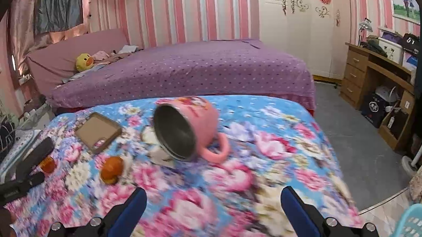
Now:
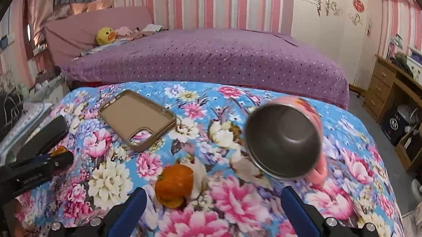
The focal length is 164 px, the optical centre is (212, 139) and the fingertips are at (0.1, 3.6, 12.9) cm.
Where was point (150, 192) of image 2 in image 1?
[99, 177]
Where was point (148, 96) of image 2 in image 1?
[107, 115]
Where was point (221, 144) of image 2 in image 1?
[147, 142]
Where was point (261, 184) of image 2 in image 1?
[167, 165]
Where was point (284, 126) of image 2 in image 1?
[175, 121]
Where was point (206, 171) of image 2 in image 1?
[132, 159]
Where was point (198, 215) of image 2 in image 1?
[122, 187]
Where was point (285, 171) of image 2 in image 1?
[183, 154]
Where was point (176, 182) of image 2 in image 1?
[109, 165]
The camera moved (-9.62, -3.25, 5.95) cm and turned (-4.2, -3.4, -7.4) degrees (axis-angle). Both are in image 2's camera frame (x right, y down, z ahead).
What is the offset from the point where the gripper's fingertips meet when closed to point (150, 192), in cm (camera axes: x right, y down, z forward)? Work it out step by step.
Same point in image 1: (99, 177)
Lens distortion: noticeable, but triangulation still works here
With the camera's turn undone = (99, 177) rotated by (4.2, 3.4, 7.4) degrees = (111, 150)
Parallax in y = 150 - 192 = -42 px
Pixels from centre = 150 - 139 = 11 px
Depth = (focal length * move down - pixels from centre * move ahead) / parallax = (164 * (-3.25) - 11 * 5.95) / (-42) = (-533 - 65.45) / (-42) = -598.45 / (-42) = 14.2 cm
Right of the camera: about -6.0 cm
Down from the camera: about 5.0 cm
Offset = (right, down, depth) - fingertips = (-6.0, 5.0, 14.2) - (0.1, 3.6, 12.9) = (-6.1, 1.4, 1.3) cm
Between the fingers? no
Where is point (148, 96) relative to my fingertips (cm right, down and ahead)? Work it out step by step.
Same point in image 1: (107, 115)
Lens distortion: too large to triangulate
Estimated depth: about 25.8 cm
Right of the camera: about -10.9 cm
Down from the camera: about -7.4 cm
Offset = (right, down, depth) - fingertips = (-10.9, -7.4, 25.8) - (0.1, 3.6, 12.9) = (-11.0, -11.0, 12.9) cm
Between the fingers? no
